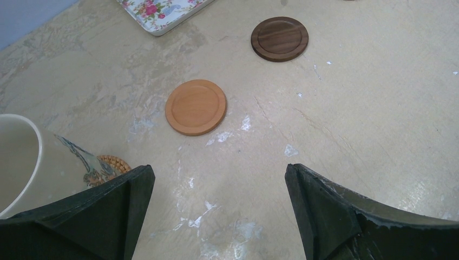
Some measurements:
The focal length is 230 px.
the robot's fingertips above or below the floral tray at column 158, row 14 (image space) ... below
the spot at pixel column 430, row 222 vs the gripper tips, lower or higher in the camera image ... lower
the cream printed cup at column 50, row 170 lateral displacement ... left 0.135 meters
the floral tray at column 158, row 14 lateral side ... left
